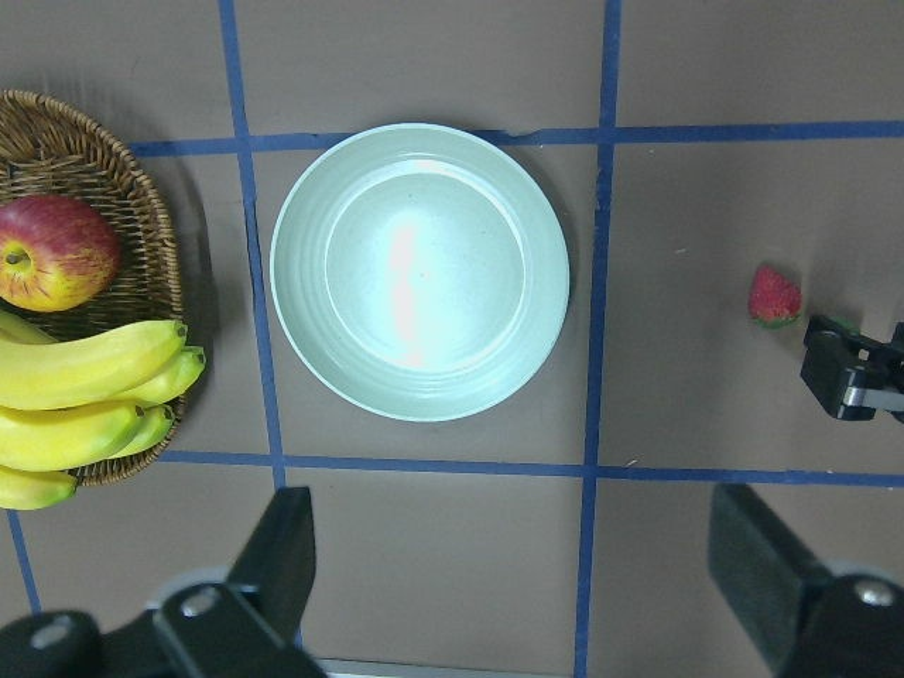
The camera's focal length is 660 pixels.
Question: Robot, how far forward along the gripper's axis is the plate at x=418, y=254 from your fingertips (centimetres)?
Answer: 29.7

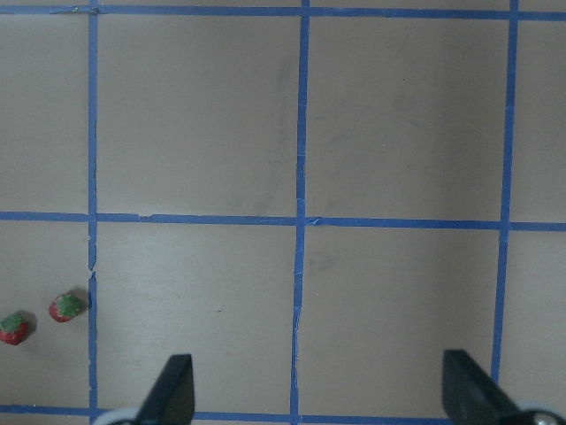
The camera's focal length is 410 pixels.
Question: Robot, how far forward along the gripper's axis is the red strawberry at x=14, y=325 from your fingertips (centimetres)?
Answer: 29.5

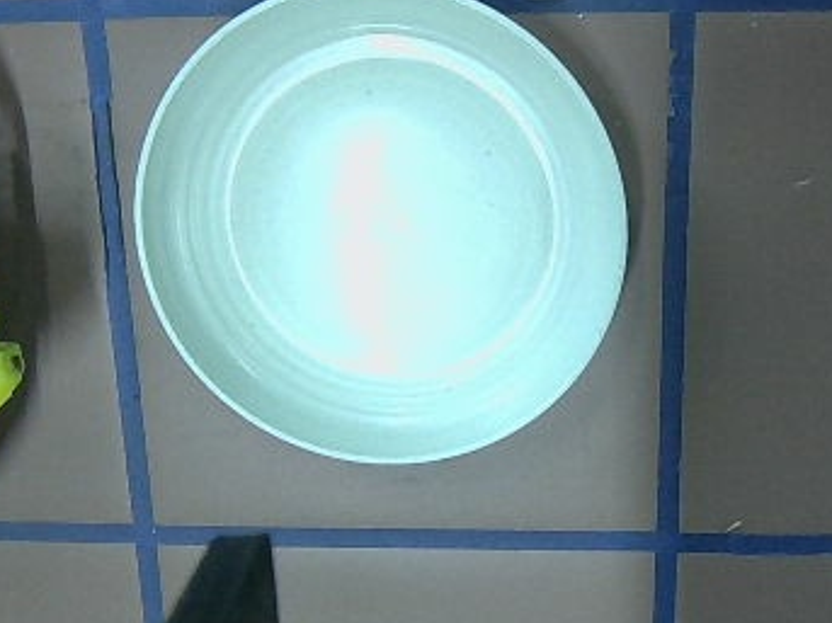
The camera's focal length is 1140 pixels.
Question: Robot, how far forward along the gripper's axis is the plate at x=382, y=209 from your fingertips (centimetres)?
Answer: 31.4

